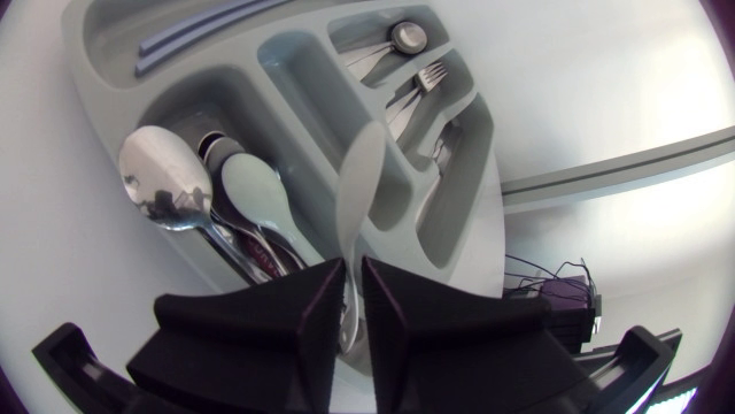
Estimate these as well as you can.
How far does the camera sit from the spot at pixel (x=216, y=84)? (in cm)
Roughly 10.0 centimetres.
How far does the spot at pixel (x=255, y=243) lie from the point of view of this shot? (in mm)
108 millimetres or so.
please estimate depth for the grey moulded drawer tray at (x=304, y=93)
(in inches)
Roughly 5.9 inches.
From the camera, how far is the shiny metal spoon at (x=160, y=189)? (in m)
It's about 0.076 metres away.
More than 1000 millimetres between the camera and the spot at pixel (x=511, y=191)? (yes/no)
no
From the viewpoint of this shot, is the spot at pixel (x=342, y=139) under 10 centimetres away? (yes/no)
no
